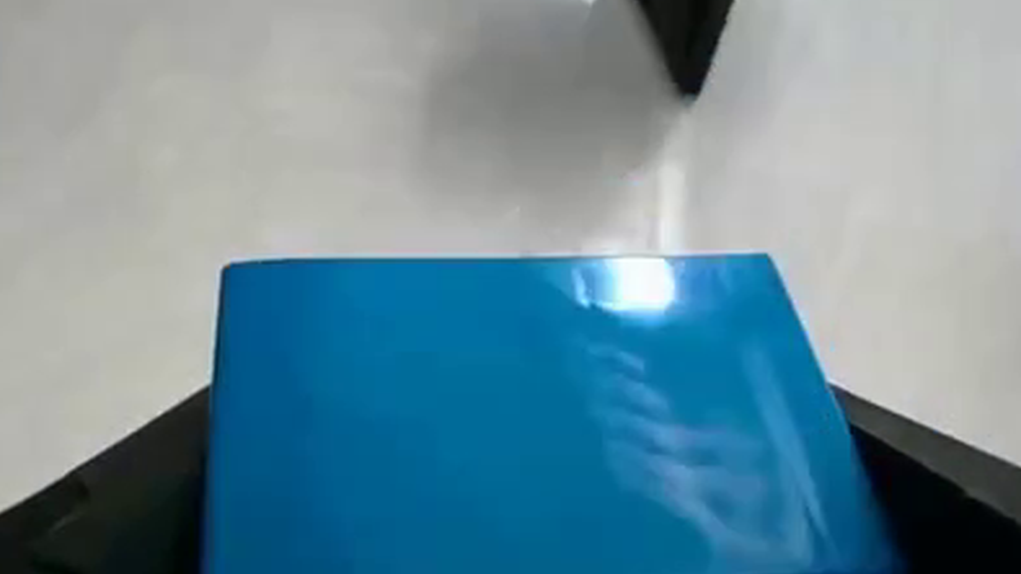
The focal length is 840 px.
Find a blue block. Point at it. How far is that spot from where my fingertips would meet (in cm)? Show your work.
Where the fingertips would meet: pixel (514, 423), depth ≈ 10.9 cm
Blue block: pixel (526, 433), depth ≈ 7.3 cm
Forward = object depth - fingertip depth = 7.3 - 10.9 = -3.6 cm
Right of the fingertips ≈ -0.3 cm
Down from the fingertips ≈ -0.5 cm
Distance = sqrt(forward^2 + right^2 + down^2) = sqrt((-3.6)^2 + (-0.3)^2 + (-0.5)^2) = 3.6 cm
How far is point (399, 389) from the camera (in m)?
0.074
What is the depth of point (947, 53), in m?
0.416
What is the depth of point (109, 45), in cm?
37.1
